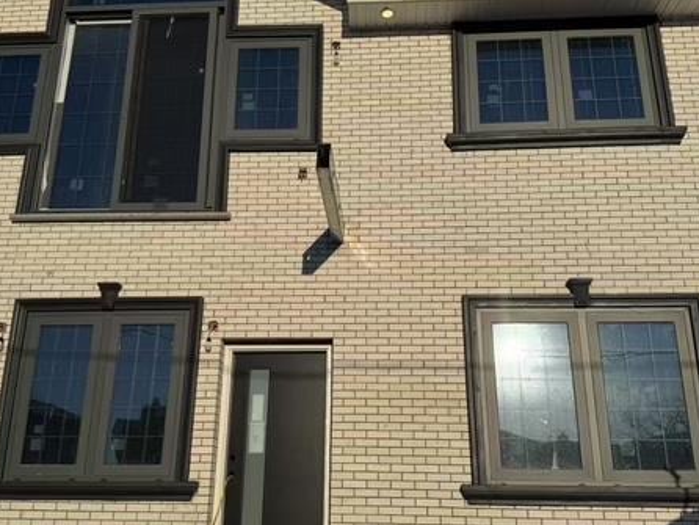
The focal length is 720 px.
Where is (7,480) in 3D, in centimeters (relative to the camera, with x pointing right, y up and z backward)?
(-280, -178, -586)

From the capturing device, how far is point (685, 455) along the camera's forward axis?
5.66 m

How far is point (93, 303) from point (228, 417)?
159cm

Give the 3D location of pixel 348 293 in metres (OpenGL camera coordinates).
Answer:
(-0.01, -0.27, -6.25)

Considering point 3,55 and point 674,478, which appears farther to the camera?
point 3,55

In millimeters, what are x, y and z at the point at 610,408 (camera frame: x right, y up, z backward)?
(2088, -1167, -5810)

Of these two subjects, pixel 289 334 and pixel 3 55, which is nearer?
pixel 289 334

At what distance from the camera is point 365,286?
6269 mm

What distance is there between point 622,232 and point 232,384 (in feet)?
11.8

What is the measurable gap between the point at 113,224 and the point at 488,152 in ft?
11.4

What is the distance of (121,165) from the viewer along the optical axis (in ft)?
22.4

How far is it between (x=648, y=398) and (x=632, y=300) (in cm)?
82

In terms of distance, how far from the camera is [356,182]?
667 cm

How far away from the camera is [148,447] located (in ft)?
19.4

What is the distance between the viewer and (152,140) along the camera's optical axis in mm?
6988

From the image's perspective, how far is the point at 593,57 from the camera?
7049mm

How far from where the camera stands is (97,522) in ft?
18.6

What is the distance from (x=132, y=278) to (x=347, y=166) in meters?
2.19

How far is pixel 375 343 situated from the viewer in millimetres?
6087

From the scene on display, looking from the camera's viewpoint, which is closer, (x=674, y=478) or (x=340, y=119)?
(x=674, y=478)

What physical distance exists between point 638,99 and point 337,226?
312 cm
